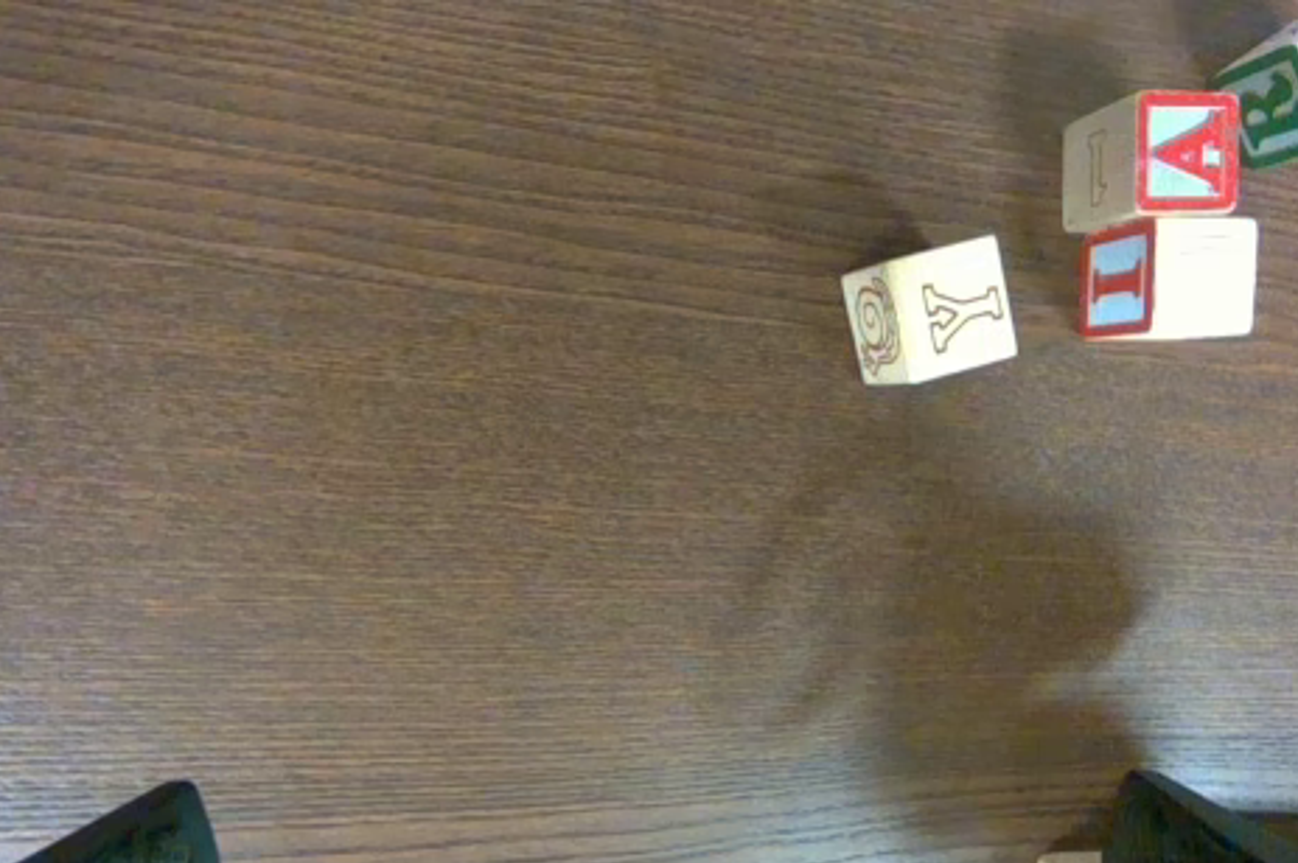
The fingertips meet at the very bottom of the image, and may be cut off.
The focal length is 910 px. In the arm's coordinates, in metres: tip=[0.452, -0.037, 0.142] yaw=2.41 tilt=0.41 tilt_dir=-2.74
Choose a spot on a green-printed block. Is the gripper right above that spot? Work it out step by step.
Green-printed block: pixel (1290, 130)
Where the gripper would land: (559, 585)
Offset right in the image ≈ 0.196 m
Offset up in the image ≈ 0.125 m
Image right, in the arm's axes = (cos(yaw), sin(yaw)) = (cos(2.41), sin(2.41)) = (-0.744, 0.668)
Image up, in the arm's axes = (-sin(yaw), cos(yaw)) = (-0.668, -0.744)
Move = offset right * image right + offset up * image up = 0.196 * (-0.744, 0.668) + 0.125 * (-0.668, -0.744) = (-0.229, 0.038) m
Goal = tip + move = (0.452, -0.037) + (-0.229, 0.038) = (0.223, 0.001) m
Distance to move = sqrt((-0.229)^2 + 0.038^2) = 0.232 m
Lined up (within 0.02 m)? 0.232 >= 0.02, so no
